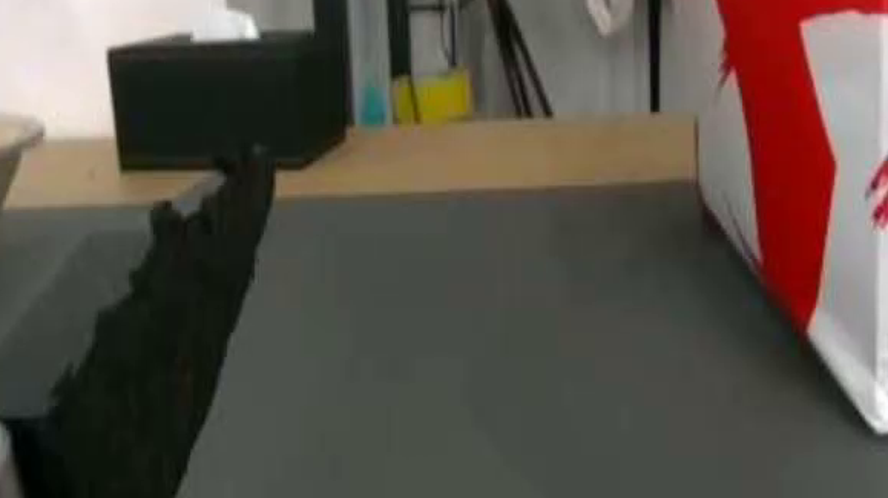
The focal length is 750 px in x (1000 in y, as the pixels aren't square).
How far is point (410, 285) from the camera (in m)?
0.466
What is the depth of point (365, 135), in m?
0.844
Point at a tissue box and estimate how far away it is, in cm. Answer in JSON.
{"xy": [192, 101], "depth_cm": 71.8}
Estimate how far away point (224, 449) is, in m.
0.323
